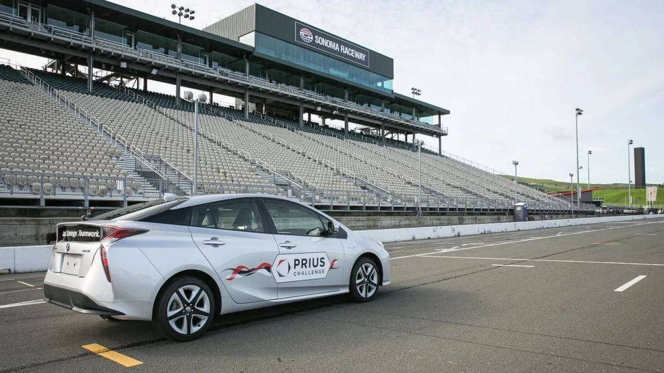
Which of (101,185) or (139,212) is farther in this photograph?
(101,185)

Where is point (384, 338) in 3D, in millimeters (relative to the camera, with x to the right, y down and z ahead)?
(555, 1600, 5008)

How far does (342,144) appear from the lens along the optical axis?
1918 inches

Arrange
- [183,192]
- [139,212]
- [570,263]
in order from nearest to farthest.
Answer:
[139,212] → [570,263] → [183,192]

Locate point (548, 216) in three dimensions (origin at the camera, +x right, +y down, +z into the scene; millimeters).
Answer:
(22436, 3152, 49344)

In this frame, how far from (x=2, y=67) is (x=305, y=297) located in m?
36.0

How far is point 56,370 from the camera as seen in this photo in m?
4.11

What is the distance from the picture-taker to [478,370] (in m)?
4.02

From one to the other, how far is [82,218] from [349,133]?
52.4 meters

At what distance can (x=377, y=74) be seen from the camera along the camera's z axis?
59844 millimetres

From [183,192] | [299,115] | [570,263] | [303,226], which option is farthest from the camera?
[299,115]

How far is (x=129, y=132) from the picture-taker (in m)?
27.3

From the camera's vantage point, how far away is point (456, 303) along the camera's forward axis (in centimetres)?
673

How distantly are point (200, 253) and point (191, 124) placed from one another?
31278 millimetres

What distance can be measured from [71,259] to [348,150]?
41.2 meters

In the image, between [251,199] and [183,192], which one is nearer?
[251,199]

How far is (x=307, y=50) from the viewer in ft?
166

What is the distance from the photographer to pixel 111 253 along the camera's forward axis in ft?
15.4

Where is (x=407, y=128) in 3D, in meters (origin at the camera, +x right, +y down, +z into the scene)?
(10.49, -8.10, 66.25)

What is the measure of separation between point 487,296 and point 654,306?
2166mm

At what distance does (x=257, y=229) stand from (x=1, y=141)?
1814 centimetres

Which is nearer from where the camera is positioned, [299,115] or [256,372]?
[256,372]

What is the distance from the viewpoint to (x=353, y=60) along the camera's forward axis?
56312 mm
